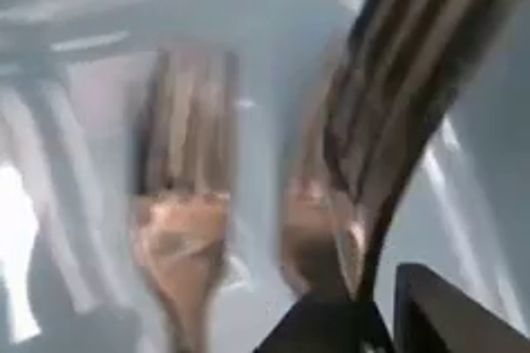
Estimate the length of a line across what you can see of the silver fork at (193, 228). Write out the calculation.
True span ≈ 2.3 cm
Endpoints: (133, 225), (227, 231)
Apparent span = √((227 - 133)² + (231 - 225)²) = 94 px
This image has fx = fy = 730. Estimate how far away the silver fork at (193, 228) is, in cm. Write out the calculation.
Distance = focal length · true span / apparent span = 730 · 2.3 / 94 = 17.9 cm
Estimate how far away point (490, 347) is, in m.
0.077
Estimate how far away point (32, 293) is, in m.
0.159
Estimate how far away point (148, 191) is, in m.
0.175
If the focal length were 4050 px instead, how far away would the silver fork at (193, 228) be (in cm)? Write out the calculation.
Distance = focal length · true span / apparent span = 4050 · 2.3 / 94 = 99.1 cm
